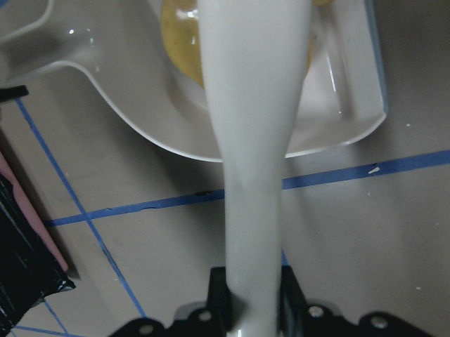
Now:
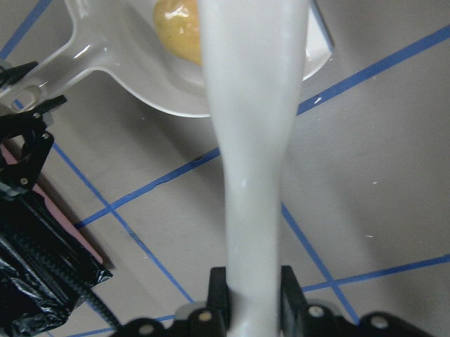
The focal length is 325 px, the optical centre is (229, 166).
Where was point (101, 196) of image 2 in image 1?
[78, 201]
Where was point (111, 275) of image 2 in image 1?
[74, 287]
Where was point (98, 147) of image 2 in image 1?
[84, 146]
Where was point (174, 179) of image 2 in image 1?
[165, 208]
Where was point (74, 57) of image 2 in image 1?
[62, 36]
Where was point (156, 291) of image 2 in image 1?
[120, 316]
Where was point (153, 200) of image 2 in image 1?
[136, 223]
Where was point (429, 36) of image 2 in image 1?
out of view
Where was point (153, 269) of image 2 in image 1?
[121, 294]
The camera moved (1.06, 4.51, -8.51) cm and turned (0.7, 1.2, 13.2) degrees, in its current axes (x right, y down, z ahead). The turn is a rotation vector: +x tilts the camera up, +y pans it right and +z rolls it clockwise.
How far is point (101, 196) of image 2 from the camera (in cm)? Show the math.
In image 1: (78, 201)
Lens distortion: small
With the camera's turn undone = (78, 201) rotated by (-0.7, -1.2, -13.2) degrees = (82, 240)
Shift in y = 240 - 196 = 44 px
Pixels from centre = 240 - 166 = 74 px
Depth = (focal length * move down - pixels from centre * move ahead) / shift = (325 * 4.51 - 74 * (-8.51)) / 44 = (1465.75 - (-629.74)) / 44 = 2095.49 / 44 = 47.6 cm
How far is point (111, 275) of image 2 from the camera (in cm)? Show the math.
In image 1: (74, 287)
Lens distortion: small
With the camera's turn undone = (74, 287) rotated by (-0.7, -1.2, -13.2) degrees = (98, 326)
Shift in y = 326 - 275 = 51 px
Pixels from centre = 326 - 166 = 160 px
Depth = (focal length * move down - pixels from centre * move ahead) / shift = (325 * 4.51 - 160 * (-8.51)) / 51 = (1465.75 - (-1361.6)) / 51 = 2827.35 / 51 = 55.4 cm
